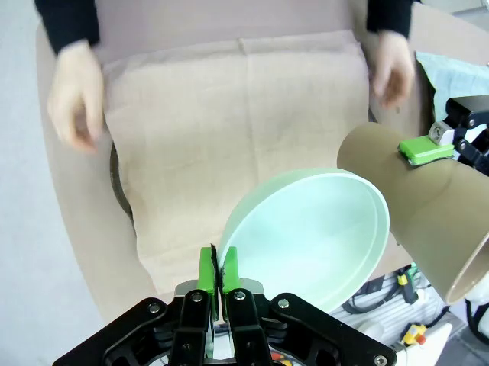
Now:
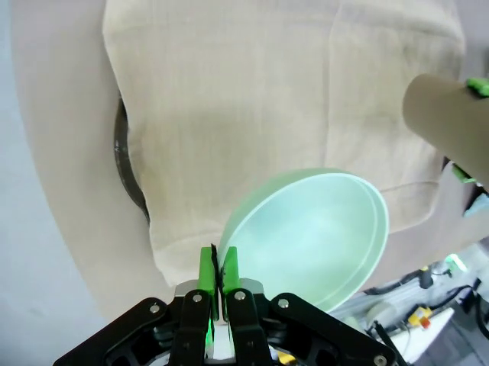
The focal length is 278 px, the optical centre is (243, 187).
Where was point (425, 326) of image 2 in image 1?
[421, 342]
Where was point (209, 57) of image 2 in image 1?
[169, 113]
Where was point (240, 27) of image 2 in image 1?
[187, 91]
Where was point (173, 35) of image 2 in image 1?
[145, 100]
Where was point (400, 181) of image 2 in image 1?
hidden
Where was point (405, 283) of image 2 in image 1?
[388, 300]
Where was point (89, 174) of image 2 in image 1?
[93, 196]
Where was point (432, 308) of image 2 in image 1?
[427, 326]
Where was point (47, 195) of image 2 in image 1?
[62, 213]
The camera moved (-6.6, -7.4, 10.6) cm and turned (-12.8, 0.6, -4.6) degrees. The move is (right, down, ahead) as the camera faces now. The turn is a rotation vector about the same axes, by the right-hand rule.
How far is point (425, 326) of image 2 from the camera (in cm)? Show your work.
Match in image 1: (421, 342)
Lens distortion: too large to triangulate
Depth: about 79.2 cm
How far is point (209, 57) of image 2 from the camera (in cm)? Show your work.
Match in image 1: (169, 113)
Lens distortion: too large to triangulate
Depth: about 23.1 cm
